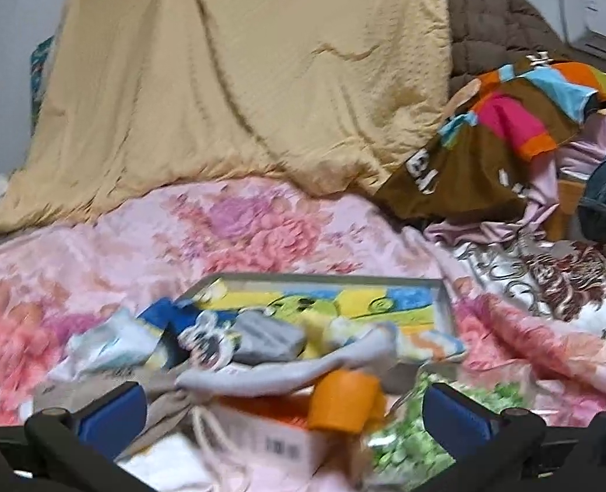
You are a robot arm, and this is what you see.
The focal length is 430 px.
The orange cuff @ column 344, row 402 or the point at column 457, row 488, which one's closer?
point at column 457, row 488
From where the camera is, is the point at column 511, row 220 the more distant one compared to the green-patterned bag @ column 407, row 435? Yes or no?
yes
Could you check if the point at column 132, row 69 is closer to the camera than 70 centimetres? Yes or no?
no
